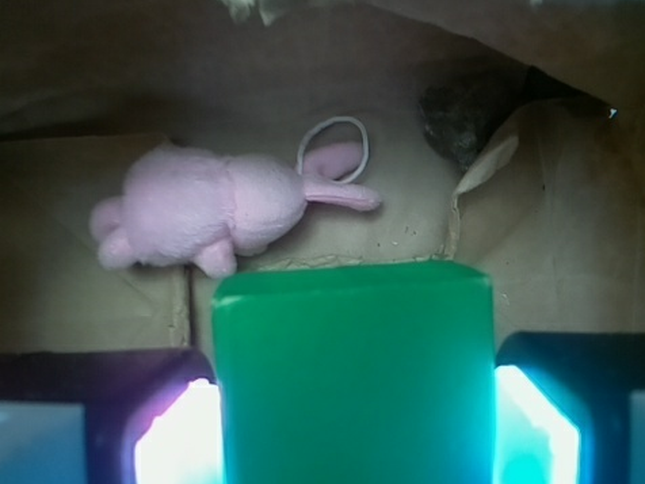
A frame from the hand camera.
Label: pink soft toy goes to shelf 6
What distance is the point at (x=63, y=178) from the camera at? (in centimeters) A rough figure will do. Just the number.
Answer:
20
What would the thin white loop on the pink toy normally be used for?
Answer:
It is normally used for hanging the toy up or attaching it to something.
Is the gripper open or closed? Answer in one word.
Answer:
Open
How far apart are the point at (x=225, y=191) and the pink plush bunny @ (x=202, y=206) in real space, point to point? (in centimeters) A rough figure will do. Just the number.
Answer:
1
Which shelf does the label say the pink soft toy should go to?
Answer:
Shelf 6
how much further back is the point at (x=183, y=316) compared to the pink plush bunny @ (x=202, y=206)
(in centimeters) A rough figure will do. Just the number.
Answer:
3
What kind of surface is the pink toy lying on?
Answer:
Brown cardboard or paper
